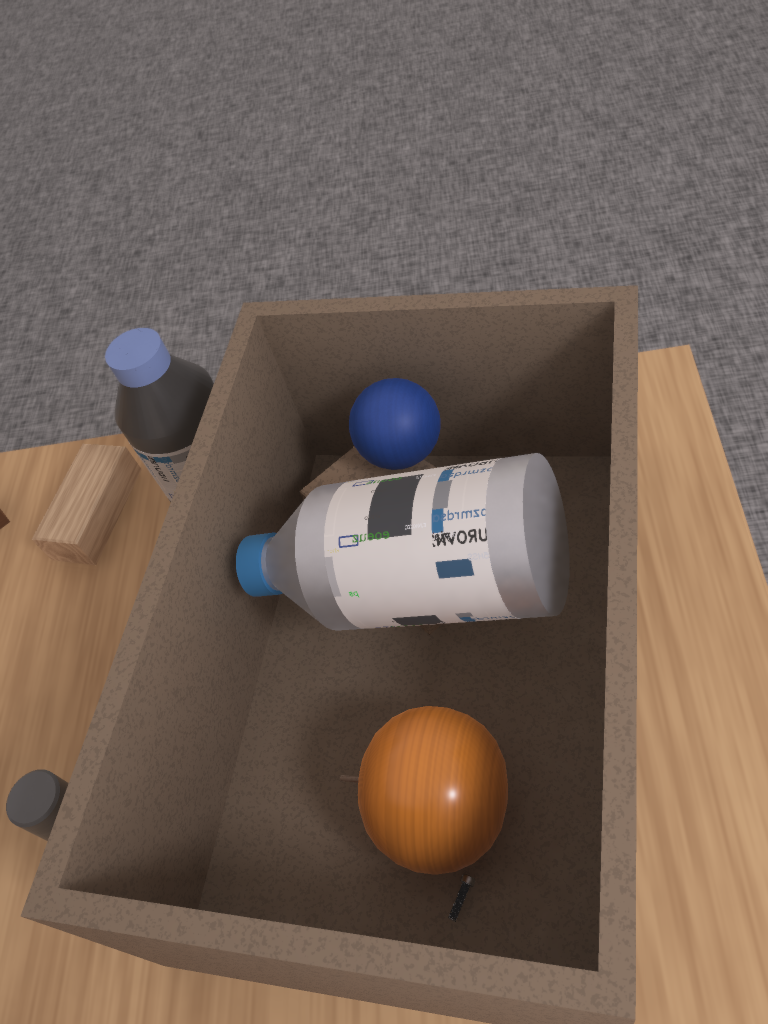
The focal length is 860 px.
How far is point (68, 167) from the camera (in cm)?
225.3
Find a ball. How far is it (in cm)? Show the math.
Location: (394, 423)
Endpoints: (349, 424), (440, 424)
Span in the image = 440 − 349 = 91 px
Real span ≈ 4.6 cm
Distance from the camera = focal length × real span ÷ span in the image = 860 × 4.6 ÷ 91 = 43.5 cm
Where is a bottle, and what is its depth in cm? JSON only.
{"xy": [421, 548], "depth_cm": 34.3}
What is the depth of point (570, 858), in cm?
37.5
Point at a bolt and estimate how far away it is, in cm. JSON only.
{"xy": [461, 895], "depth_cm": 37.1}
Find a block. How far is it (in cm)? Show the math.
Location: (87, 504)
Endpoints: (59, 560), (116, 446)
Span in the image = √((116 − 59)² + (560 − 446)²) = 127 px
Real span ≈ 7.9 cm
Distance from the camera = focal length × real span ÷ span in the image = 860 × 7.9 ÷ 127 = 53.5 cm
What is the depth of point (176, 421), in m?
0.451
